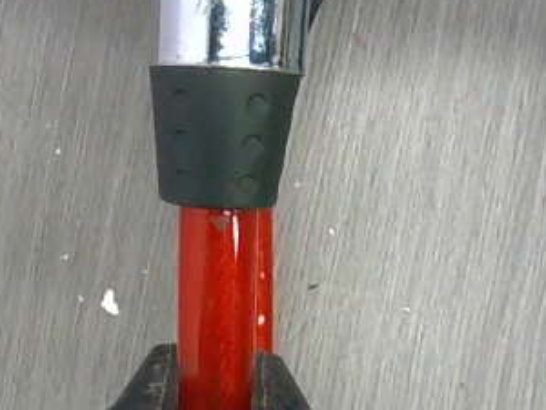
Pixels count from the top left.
point [273, 115] distance from lens	4 inches
point [423, 257] distance from lens	12 inches
point [488, 13] distance from lens	12 inches
point [437, 123] distance from lens	12 inches
